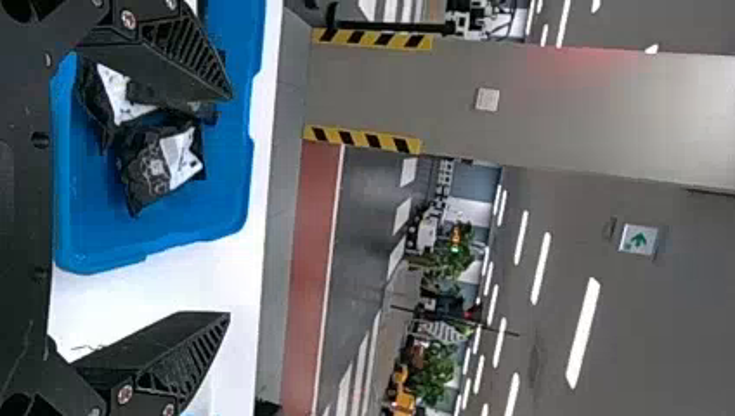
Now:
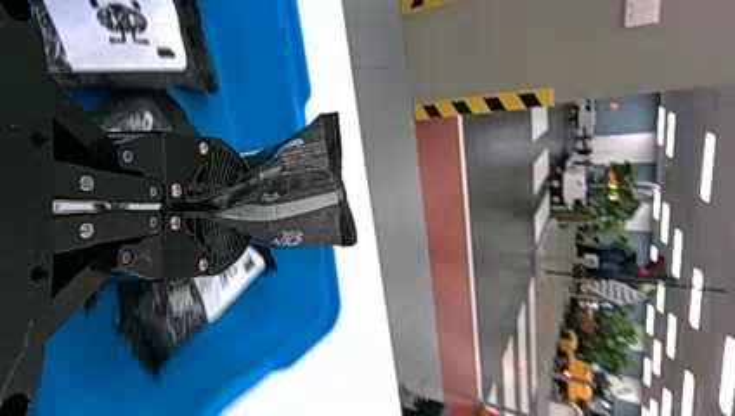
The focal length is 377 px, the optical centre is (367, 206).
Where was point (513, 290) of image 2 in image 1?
[361, 320]
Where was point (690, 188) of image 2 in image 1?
[508, 250]
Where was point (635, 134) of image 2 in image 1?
[478, 202]
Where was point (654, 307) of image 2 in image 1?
[471, 349]
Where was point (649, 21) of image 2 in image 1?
[490, 109]
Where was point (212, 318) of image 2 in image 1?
[171, 189]
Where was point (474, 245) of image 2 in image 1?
[333, 268]
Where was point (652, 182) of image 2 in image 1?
[485, 244]
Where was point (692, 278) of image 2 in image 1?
[500, 324]
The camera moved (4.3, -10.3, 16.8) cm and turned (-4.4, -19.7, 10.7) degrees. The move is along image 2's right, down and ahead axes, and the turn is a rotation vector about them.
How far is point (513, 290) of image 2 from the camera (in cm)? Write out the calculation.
Same point in image 1: (361, 320)
Lens distortion: small
Without the rotation = (361, 320) rotated by (4.4, 19.7, -10.7) degrees = (513, 282)
Shift in y = 282 - 290 = -8 px, too small to triangulate
Estimated depth: about 514.5 cm
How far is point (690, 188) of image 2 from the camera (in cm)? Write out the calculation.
Same point in image 1: (508, 250)
Lens distortion: small
Without the rotation = (508, 250) rotated by (4.4, 19.7, -10.7) degrees = (689, 180)
Shift in y = 180 - 188 = -8 px, too small to triangulate
Estimated depth: about 798.4 cm
